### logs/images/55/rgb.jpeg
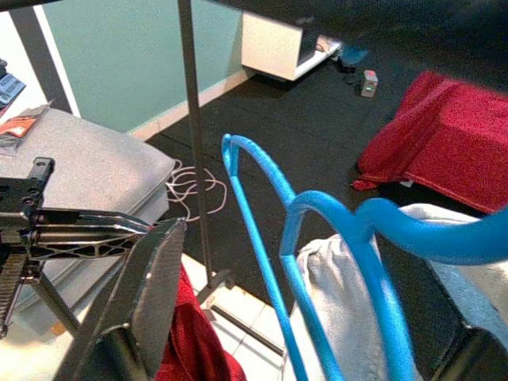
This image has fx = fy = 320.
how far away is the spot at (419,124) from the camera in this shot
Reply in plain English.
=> That's 111.7 centimetres.
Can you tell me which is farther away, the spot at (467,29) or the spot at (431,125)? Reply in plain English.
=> The spot at (431,125) lies farther out.
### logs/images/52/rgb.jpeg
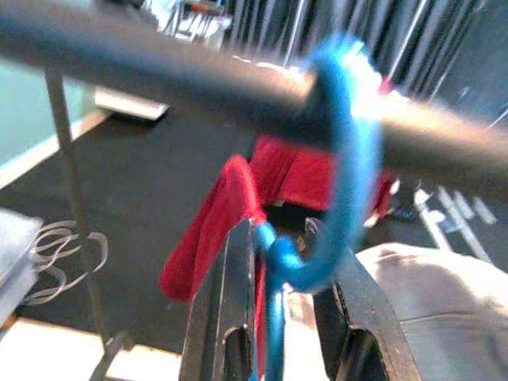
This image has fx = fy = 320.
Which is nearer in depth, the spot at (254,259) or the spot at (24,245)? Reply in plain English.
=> I'd say the spot at (254,259).
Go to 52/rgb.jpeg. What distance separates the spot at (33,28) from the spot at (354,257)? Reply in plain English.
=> 10.3 centimetres or so.
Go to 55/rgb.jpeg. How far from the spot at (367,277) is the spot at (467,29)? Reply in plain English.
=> Roughly 7.7 centimetres.
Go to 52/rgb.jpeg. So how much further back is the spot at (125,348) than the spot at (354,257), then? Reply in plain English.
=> The spot at (125,348) is farther by 78.9 centimetres.
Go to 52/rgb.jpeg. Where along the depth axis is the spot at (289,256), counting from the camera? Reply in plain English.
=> Somewhere near 8.0 centimetres.
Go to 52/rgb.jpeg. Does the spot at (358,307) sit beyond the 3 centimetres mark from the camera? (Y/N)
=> Y
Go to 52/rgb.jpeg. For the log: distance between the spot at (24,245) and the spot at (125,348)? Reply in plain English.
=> They're about 38.1 centimetres apart.
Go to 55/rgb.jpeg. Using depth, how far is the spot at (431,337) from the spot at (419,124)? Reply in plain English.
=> approx 120.6 centimetres
